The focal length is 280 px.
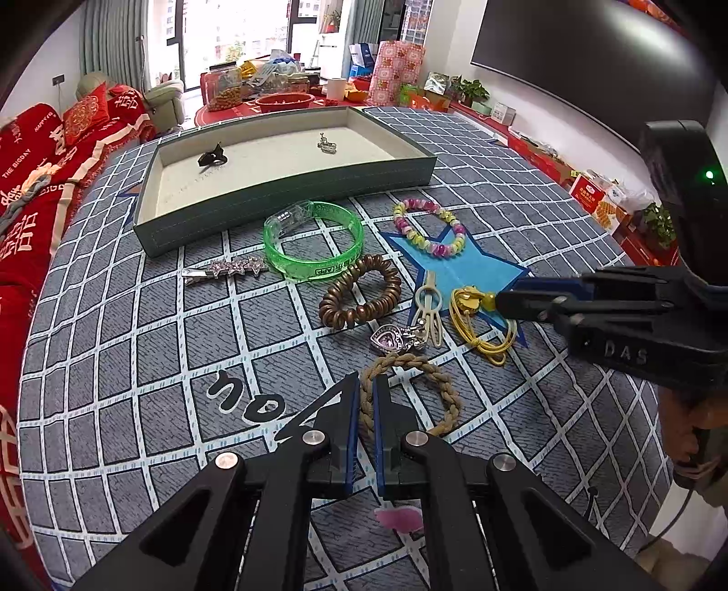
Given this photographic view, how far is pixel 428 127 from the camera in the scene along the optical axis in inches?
17.15

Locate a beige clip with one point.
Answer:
(430, 305)

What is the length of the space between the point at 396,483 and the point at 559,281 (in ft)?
0.510

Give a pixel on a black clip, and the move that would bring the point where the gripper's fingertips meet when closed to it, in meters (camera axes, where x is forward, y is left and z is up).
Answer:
[211, 156], offset (0.121, 0.179, 0.213)

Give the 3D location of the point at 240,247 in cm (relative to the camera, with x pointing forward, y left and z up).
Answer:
(19.4, 9.6, 4.8)

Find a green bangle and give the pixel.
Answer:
(314,242)

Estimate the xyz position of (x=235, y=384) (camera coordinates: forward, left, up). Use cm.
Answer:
(13.6, 7.1, -3.9)

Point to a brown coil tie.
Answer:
(360, 290)

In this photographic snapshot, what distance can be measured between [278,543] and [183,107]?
2.770 metres

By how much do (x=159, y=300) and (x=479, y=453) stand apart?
0.737ft

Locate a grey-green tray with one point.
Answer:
(290,187)

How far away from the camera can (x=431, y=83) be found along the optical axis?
1966mm

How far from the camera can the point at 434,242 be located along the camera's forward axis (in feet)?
0.731

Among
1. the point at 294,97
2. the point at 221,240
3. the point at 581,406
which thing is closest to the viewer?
the point at 581,406

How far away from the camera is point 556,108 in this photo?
124.0cm

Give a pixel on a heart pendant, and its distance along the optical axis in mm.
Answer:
[393, 340], 160 mm

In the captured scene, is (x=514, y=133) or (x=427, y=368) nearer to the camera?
(x=427, y=368)

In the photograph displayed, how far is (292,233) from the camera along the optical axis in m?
0.208

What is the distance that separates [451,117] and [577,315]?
0.618 meters

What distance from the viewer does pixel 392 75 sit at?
185.4cm

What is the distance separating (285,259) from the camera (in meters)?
0.174

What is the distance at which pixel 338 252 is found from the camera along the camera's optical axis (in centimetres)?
20.2
